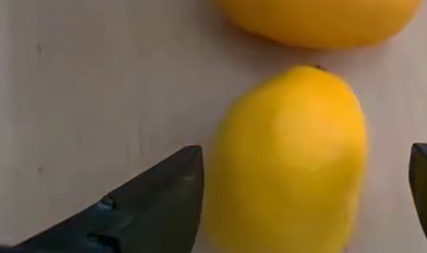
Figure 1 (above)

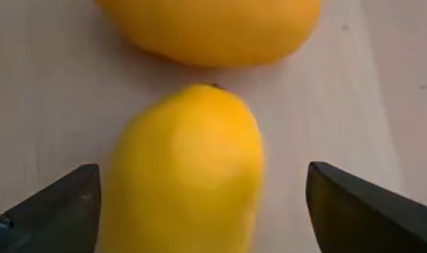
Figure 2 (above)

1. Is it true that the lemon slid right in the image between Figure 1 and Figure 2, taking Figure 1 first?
No.
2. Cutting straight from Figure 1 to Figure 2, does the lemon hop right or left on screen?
Left.
